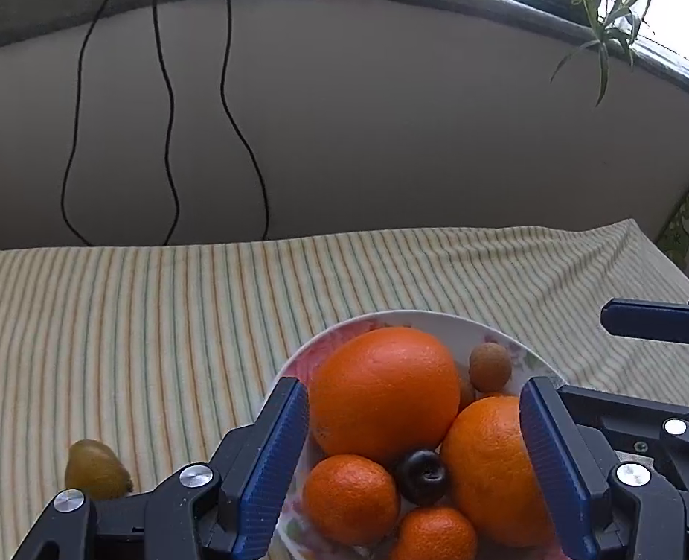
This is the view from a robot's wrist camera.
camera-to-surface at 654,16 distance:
119.2 cm
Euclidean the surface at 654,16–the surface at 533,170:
134.8 cm
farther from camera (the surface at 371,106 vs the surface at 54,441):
The surface at 371,106
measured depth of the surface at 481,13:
41.0 cm
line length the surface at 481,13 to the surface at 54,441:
51.9 cm
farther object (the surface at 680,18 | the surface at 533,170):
The surface at 680,18
